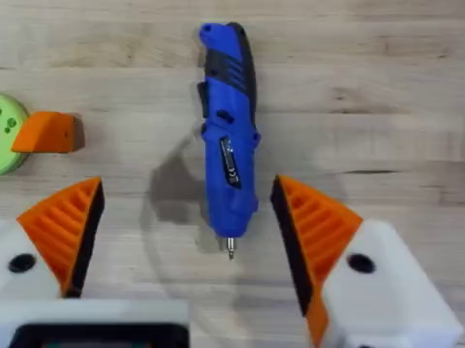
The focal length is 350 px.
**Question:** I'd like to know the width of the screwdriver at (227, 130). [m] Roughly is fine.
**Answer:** 0.05

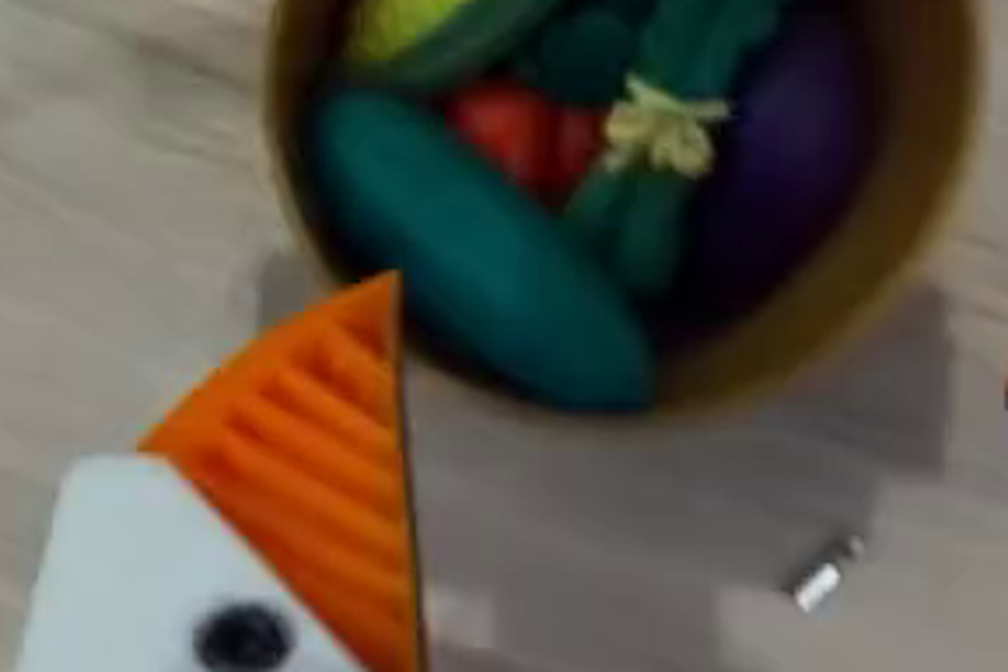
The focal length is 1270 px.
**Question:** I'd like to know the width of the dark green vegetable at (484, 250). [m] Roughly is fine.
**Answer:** 0.04

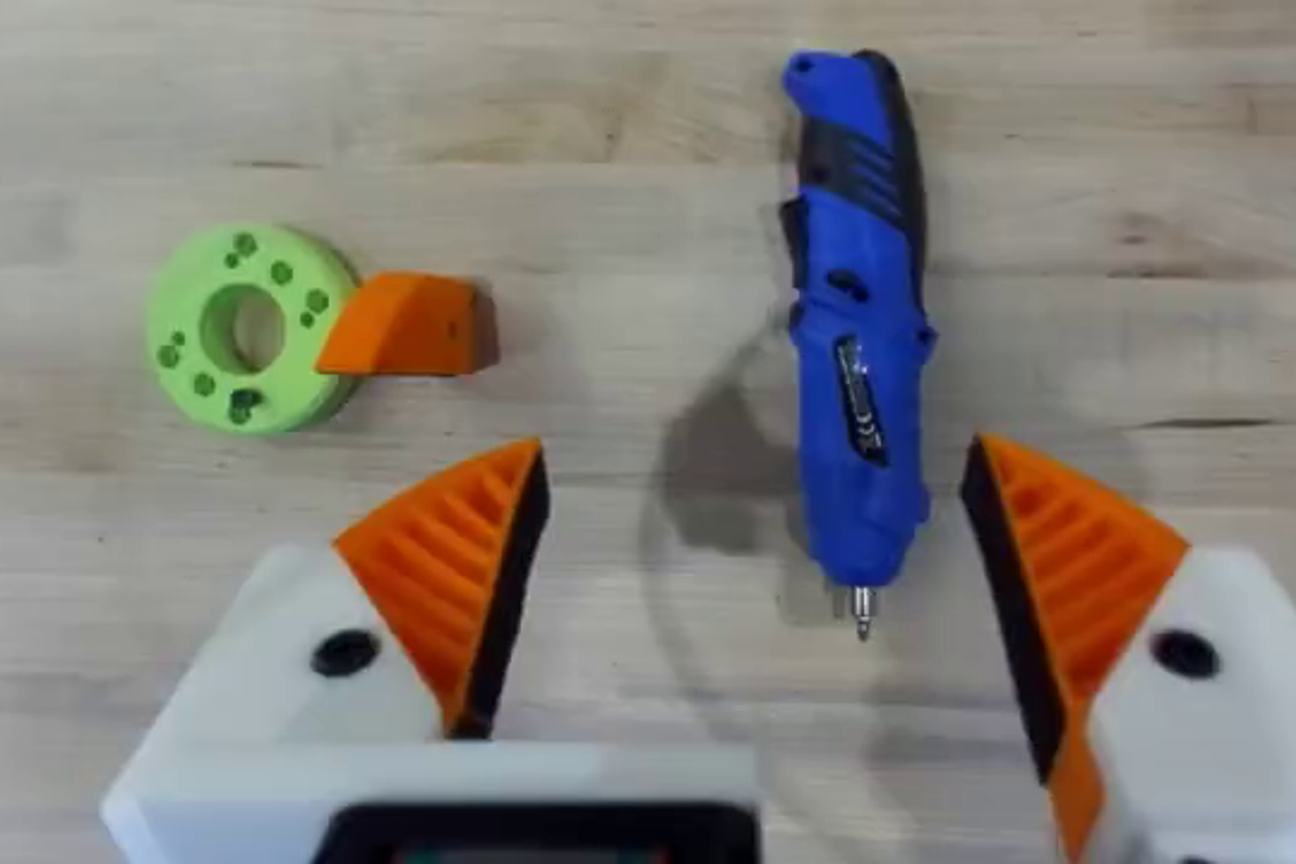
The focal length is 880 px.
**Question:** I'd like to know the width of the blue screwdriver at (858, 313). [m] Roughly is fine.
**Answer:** 0.05

